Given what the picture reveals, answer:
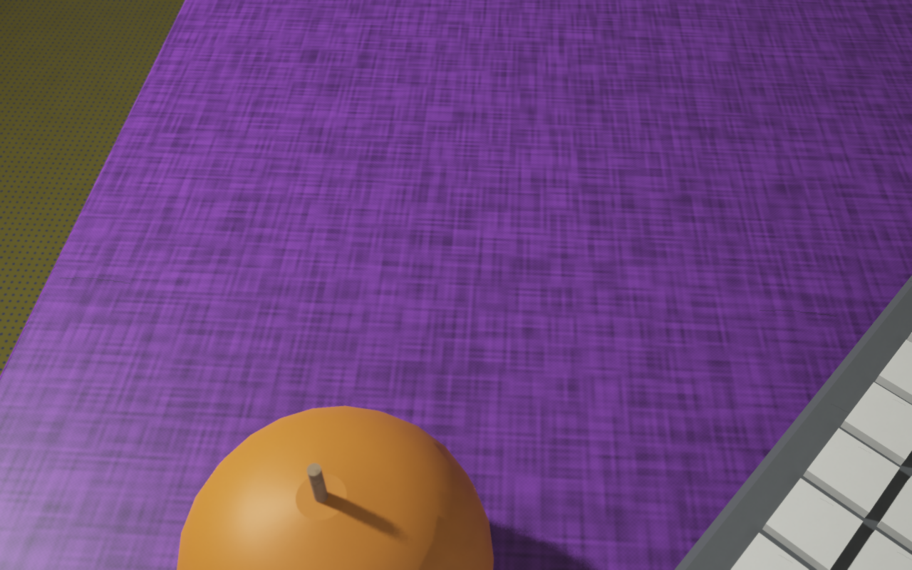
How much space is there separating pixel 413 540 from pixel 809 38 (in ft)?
0.954

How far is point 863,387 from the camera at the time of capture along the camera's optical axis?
0.737ft

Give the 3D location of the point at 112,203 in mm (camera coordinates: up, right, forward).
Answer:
(28, -117, 291)

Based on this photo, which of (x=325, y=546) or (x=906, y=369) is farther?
(x=906, y=369)

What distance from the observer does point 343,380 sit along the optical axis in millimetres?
243

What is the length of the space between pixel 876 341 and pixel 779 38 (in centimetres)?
16.7

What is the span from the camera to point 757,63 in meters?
0.341

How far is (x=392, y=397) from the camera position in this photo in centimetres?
24.0

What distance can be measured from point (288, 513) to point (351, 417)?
0.084ft

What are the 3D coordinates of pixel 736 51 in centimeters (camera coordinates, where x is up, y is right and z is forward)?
(9.5, 11.4, 34.7)

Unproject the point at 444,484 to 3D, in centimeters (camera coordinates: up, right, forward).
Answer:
(-3.9, -0.2, 16.6)

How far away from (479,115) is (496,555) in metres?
0.171

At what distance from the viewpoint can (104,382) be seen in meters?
0.243

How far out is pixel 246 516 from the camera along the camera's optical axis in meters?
0.155

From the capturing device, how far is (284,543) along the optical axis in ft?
0.495

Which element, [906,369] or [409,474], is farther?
[906,369]

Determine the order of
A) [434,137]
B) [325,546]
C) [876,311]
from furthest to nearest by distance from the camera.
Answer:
[434,137] > [876,311] > [325,546]

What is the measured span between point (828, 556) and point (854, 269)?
0.111m

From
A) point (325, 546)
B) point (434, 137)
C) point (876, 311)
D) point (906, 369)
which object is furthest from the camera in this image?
point (434, 137)

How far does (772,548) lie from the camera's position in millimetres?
193

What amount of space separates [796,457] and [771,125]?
0.493 ft

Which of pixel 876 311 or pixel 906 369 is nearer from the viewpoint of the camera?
pixel 906 369

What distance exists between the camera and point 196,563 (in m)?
0.158
